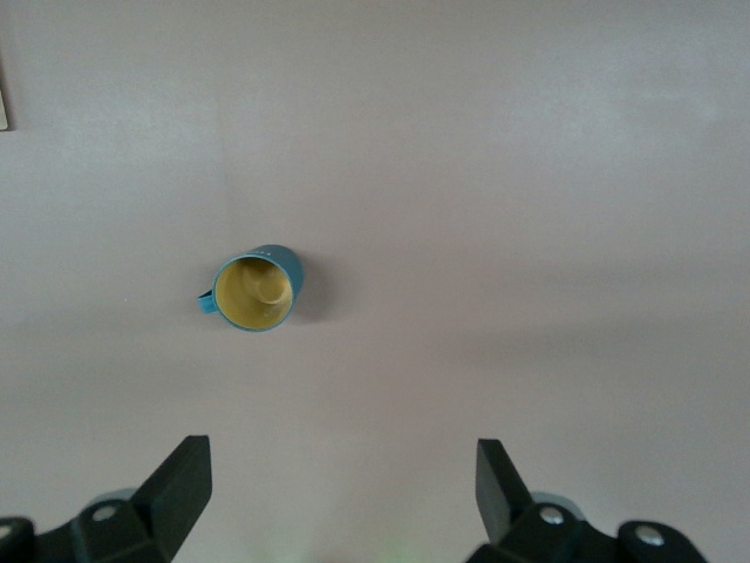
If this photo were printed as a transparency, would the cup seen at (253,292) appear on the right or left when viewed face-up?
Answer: Left
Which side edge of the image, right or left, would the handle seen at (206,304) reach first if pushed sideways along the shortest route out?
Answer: Left
